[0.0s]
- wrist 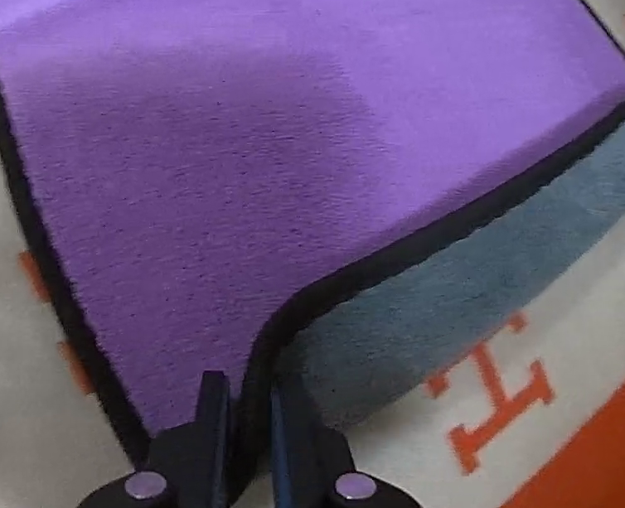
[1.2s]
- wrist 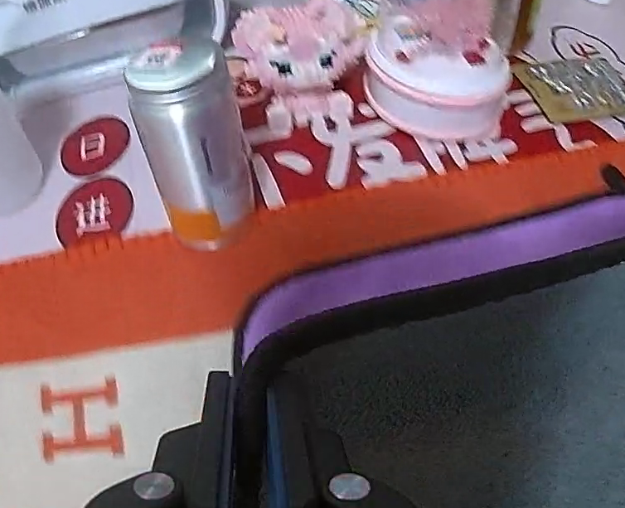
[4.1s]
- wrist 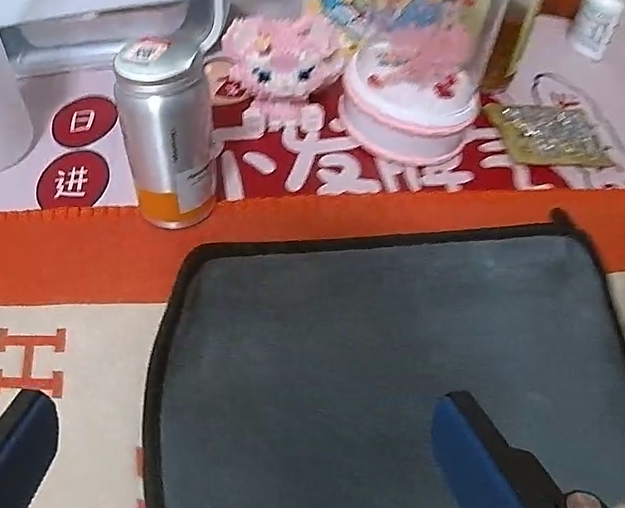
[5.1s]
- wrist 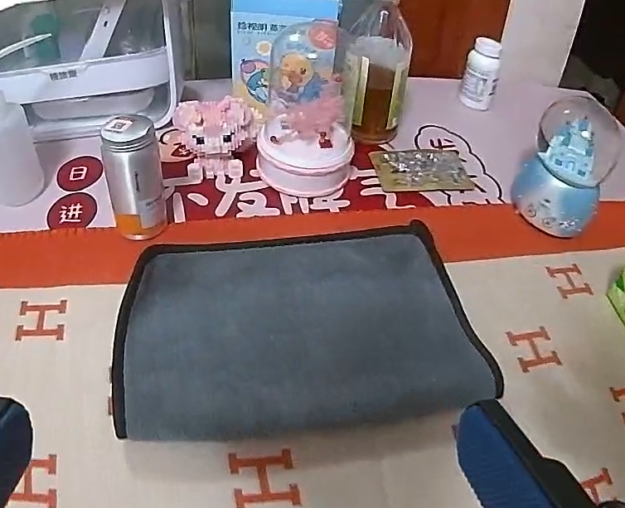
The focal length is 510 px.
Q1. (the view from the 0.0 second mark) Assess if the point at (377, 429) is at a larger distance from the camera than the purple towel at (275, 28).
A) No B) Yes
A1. A

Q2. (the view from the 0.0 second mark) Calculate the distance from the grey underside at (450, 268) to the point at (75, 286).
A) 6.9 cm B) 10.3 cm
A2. B

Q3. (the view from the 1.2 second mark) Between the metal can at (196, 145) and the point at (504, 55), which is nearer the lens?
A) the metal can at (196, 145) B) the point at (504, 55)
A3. A

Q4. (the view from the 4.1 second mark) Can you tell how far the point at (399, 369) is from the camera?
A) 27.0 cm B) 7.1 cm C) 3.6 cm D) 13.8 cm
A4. A

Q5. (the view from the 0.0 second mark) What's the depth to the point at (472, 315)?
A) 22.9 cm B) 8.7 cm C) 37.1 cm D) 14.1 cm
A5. D

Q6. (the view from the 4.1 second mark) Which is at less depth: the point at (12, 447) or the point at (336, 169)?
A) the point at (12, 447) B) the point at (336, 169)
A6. A

